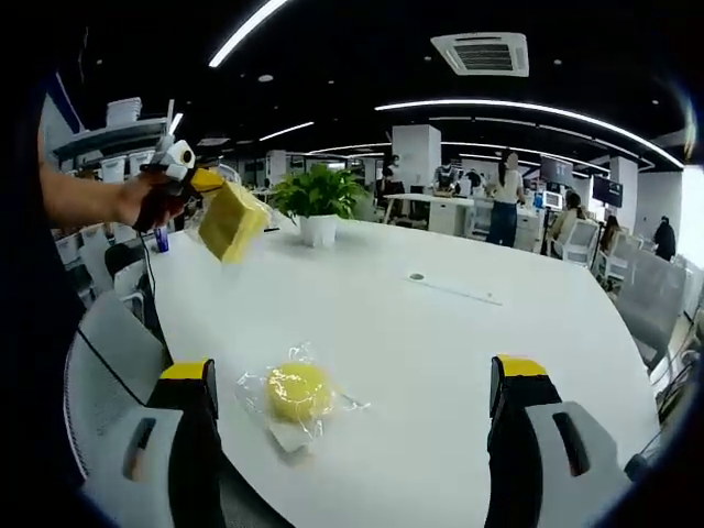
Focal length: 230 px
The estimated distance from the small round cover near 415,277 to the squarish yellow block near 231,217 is 51 cm.
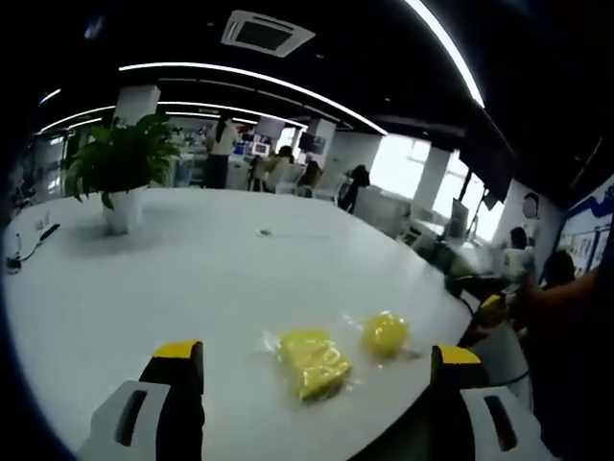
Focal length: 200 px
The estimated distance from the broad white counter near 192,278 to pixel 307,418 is 32 cm.
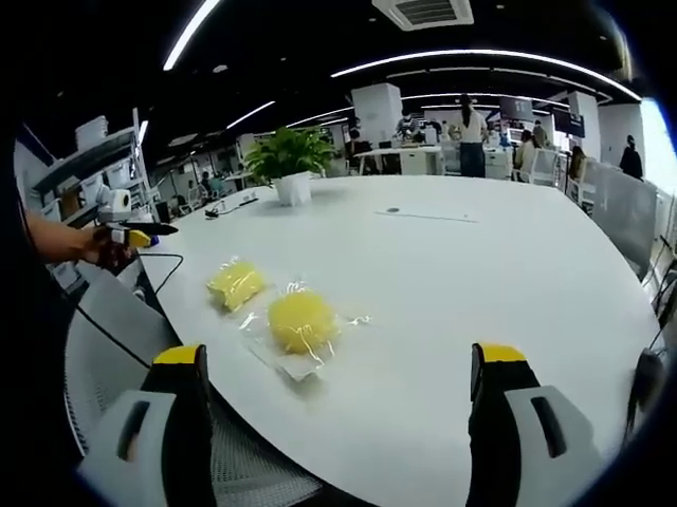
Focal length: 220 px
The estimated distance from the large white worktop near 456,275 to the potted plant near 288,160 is 72 cm.
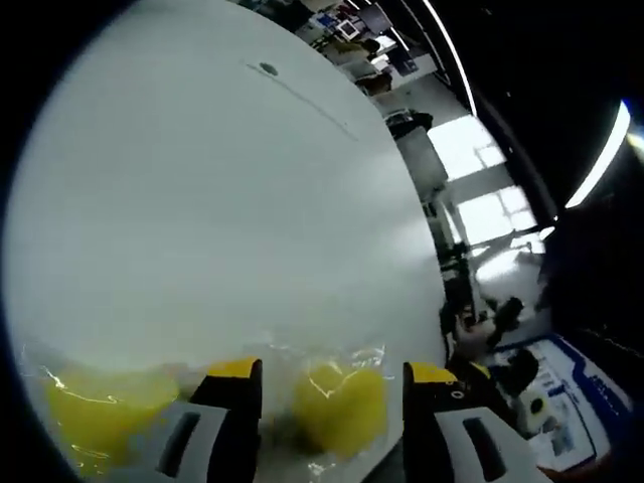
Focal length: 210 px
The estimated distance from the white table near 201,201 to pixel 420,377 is 17 cm.
